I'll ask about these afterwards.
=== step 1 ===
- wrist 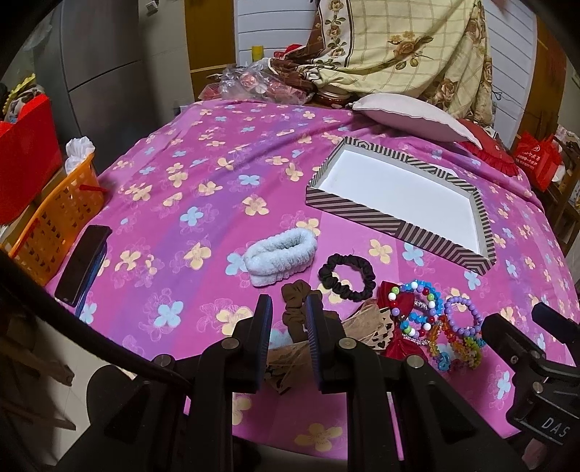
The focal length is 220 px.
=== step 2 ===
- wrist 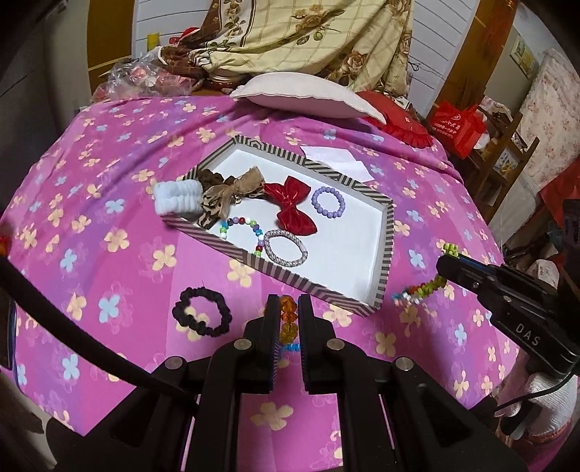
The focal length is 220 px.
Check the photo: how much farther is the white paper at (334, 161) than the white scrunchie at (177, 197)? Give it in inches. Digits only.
8.3
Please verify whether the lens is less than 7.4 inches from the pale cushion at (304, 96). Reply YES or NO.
NO
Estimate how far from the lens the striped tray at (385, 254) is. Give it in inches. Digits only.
12.6
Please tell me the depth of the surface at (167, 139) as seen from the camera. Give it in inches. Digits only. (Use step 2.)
15.3
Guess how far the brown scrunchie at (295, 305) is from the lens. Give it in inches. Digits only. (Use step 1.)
8.7
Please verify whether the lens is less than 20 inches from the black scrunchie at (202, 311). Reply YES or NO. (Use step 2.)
YES
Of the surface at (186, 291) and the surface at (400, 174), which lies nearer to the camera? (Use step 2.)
surface at (186, 291)
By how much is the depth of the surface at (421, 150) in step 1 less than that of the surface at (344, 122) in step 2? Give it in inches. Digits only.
3.5
